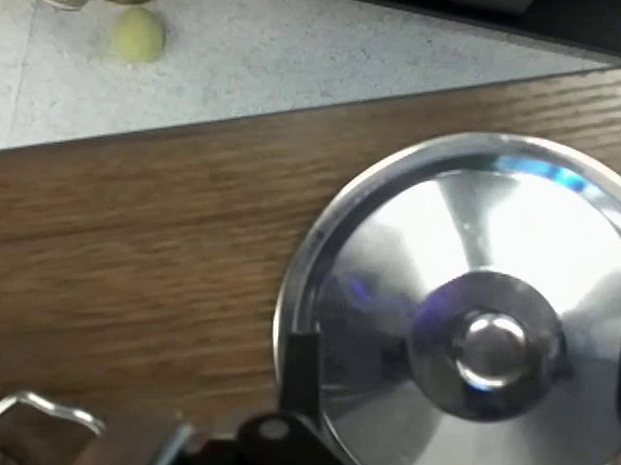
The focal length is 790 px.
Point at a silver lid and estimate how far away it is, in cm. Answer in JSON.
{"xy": [485, 261], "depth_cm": 18.8}
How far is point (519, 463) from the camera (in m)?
0.19
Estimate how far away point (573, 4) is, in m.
0.86
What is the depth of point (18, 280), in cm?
19.1
